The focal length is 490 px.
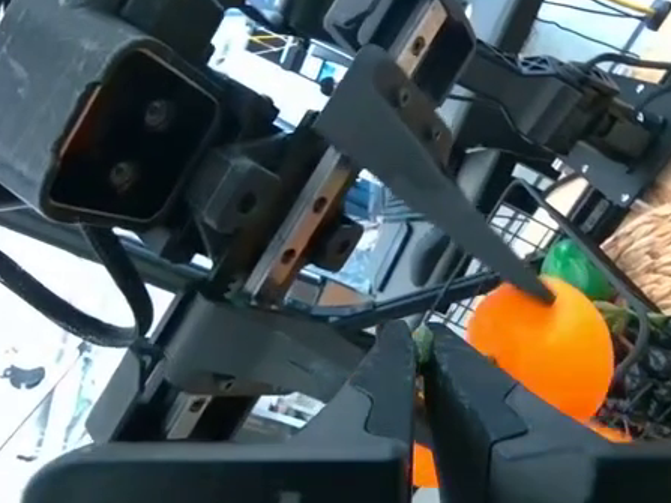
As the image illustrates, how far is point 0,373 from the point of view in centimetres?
399.4

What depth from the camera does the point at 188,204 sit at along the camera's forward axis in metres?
0.157

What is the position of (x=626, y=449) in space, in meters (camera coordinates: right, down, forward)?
(0.021, 0.015, 0.034)

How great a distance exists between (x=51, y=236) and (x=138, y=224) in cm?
48.1

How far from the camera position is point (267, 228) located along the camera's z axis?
0.163 metres

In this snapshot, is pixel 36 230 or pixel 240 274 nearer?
pixel 240 274

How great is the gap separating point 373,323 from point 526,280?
1.557ft

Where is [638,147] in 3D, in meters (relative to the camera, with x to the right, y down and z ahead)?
(0.316, -0.108, 0.481)

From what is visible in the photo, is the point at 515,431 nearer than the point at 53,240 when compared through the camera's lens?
Yes

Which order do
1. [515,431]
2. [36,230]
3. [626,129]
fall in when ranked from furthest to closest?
[36,230], [626,129], [515,431]

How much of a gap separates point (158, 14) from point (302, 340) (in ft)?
0.307

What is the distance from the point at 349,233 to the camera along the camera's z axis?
182 mm

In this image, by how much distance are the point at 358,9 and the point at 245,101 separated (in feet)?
0.141

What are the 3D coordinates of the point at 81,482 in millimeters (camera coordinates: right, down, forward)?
(-18, 17, 36)

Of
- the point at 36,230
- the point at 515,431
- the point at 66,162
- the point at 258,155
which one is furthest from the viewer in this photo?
the point at 36,230

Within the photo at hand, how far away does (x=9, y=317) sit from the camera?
13.204ft

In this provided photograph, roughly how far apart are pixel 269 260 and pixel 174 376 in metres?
0.046

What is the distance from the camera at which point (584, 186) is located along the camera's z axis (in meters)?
0.597

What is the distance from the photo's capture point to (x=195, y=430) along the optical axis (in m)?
0.183

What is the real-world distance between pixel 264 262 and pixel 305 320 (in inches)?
0.94

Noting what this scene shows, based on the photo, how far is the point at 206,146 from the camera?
15.3cm

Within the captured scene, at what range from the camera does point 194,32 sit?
0.438 ft
